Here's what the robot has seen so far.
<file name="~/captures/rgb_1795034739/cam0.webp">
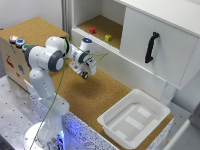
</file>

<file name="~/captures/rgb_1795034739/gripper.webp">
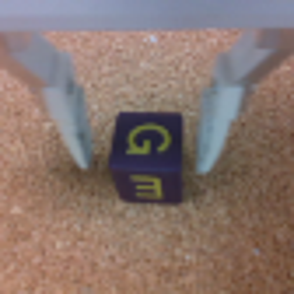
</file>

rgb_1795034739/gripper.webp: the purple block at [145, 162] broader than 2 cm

yes

